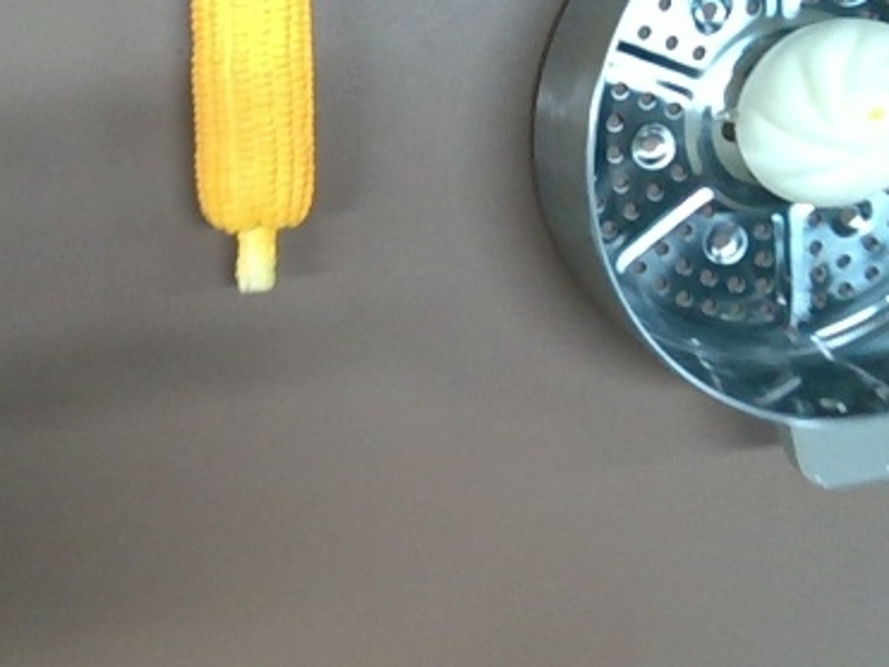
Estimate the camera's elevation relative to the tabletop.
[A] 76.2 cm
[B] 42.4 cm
[B] 42.4 cm
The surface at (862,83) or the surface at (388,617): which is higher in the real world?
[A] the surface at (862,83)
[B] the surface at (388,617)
[A] the surface at (862,83)
